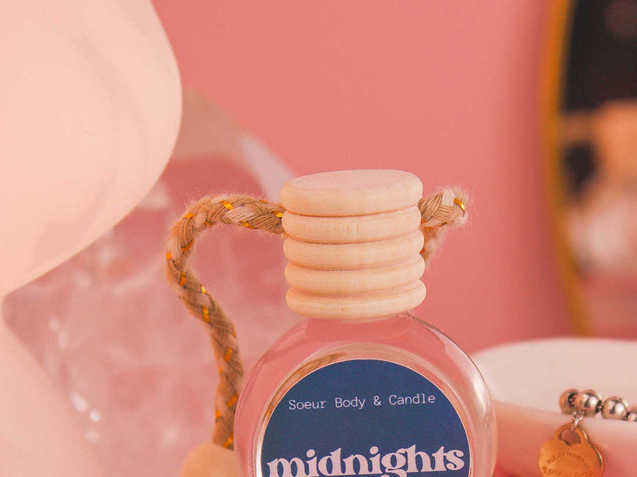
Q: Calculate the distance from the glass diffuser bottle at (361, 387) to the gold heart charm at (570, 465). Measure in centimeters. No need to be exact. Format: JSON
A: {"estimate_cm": 5}
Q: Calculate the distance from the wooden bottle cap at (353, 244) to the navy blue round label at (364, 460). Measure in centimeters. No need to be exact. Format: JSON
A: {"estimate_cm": 3}
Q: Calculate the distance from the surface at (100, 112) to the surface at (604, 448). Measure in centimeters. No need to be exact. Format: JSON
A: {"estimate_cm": 10}
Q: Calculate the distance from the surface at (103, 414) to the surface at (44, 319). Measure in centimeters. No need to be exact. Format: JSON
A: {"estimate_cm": 2}
